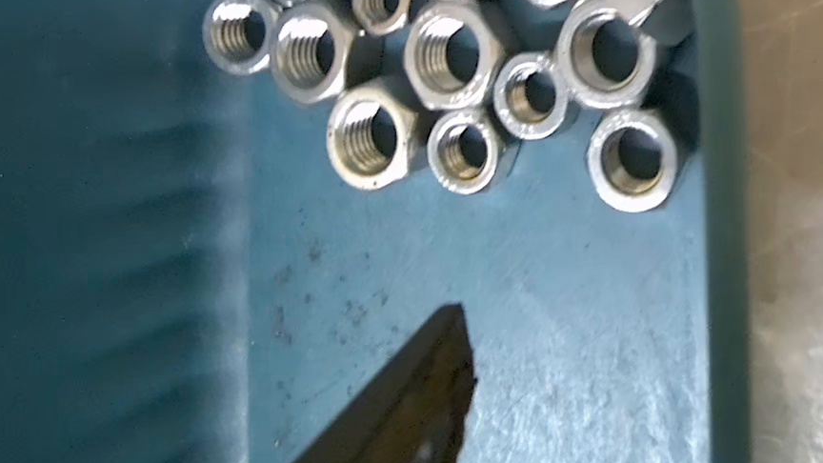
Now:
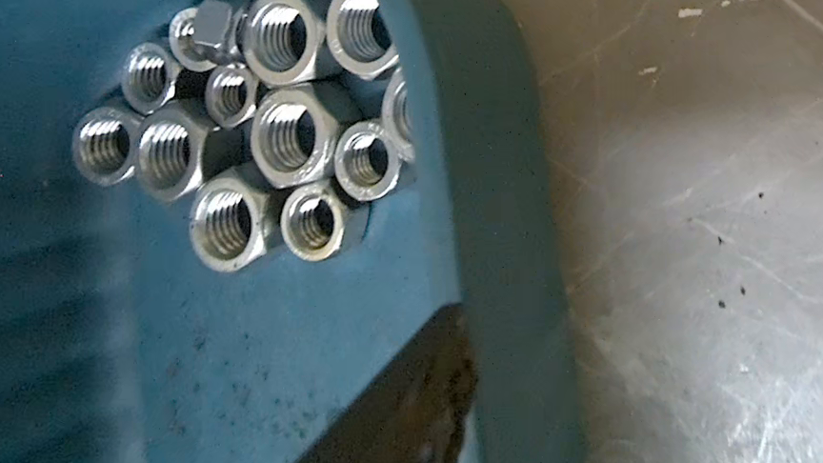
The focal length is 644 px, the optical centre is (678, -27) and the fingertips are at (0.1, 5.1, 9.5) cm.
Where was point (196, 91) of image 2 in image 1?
out of view
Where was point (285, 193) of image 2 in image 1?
[434, 115]
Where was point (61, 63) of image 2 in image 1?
out of view
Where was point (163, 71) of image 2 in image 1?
out of view
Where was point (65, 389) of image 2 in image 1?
[174, 279]
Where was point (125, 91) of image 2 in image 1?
out of view
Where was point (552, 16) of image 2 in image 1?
out of view
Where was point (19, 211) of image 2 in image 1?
[144, 88]
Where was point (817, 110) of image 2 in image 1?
out of view
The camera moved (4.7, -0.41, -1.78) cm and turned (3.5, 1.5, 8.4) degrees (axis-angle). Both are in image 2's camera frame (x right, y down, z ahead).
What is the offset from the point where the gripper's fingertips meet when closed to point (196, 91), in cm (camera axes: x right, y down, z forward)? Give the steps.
Match in image 1: out of view, so can't triangulate
Estimated depth ≈ 18.6 cm
Right of the camera ≈ -14.0 cm
Down from the camera ≈ 3.2 cm
Offset = (right, down, depth) - fingertips = (-14.0, 3.2, 18.6) - (0.1, 5.1, 9.5) = (-14.1, -1.9, 9.1) cm
Between the fingers? no
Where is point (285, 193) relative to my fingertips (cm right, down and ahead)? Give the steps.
Match in image 1: (434, 115)
Lens distortion: small
Without the rotation = (434, 115) rotated by (-3.5, -1.5, -8.4) degrees = (437, 195)
Parallax in x = 437 - 285 = 152 px
Pixels from centre = 437 - 678 = -241 px
Depth = (focal length × move right - pixels from centre × move ahead) / parallax = (644 × 4.7 - (-241) × (-1.78)) / 152 = (3026.8 - 428.98) / 152 = 2597.82 / 152 = 17.1 cm
Right of the camera ≈ -10.5 cm
Down from the camera ≈ 5.5 cm
Offset = (right, down, depth) - fingertips = (-10.5, 5.5, 17.1) - (0.1, 5.1, 9.5) = (-10.6, 0.4, 7.6) cm
Between the fingers? no
